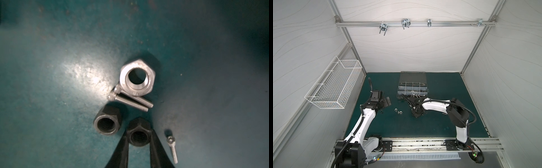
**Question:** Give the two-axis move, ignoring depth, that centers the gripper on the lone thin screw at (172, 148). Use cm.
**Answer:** 3.7 right; 1.5 down

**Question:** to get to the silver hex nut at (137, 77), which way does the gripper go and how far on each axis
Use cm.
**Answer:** 0.1 right; 5.5 up; 0.9 forward

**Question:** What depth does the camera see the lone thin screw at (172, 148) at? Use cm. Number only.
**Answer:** 9.8

